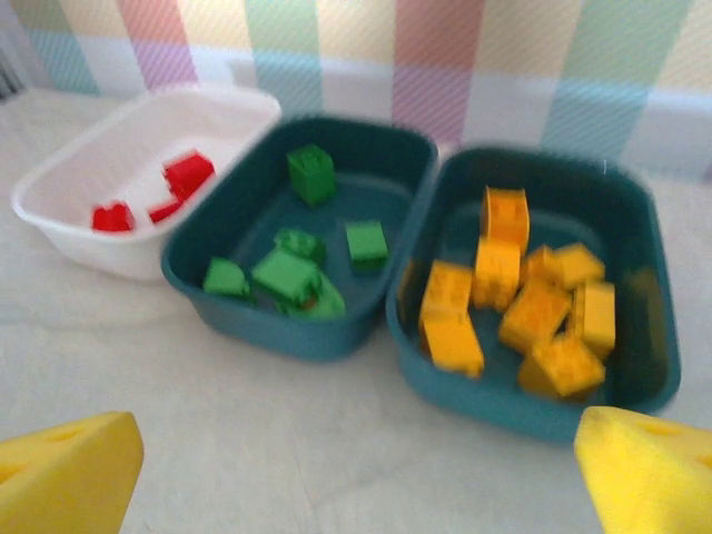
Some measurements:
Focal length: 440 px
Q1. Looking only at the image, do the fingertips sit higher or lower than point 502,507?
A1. Higher.

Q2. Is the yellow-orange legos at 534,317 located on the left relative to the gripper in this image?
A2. No.

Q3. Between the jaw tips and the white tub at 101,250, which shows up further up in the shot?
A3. The white tub at 101,250.

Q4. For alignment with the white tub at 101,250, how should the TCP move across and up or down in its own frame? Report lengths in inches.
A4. Left 7.7 in, down 2.5 in.

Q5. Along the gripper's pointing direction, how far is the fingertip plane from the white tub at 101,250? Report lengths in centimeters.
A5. 24.0 cm.

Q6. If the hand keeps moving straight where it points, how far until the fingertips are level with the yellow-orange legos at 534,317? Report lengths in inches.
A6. 7.6 in.

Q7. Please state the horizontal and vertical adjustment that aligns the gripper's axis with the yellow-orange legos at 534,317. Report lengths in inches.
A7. Right 5.0 in, down 3.7 in.

